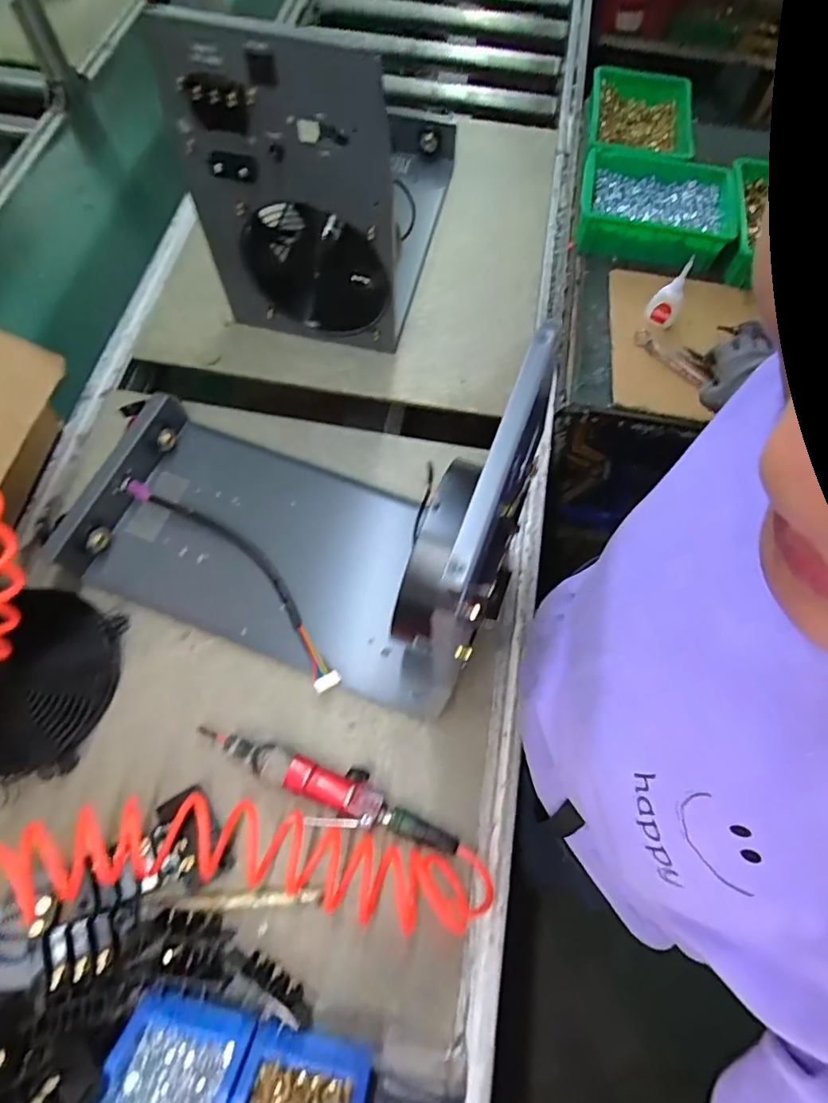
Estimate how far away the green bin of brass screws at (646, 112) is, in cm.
100.1
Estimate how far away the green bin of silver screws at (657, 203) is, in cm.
92.4
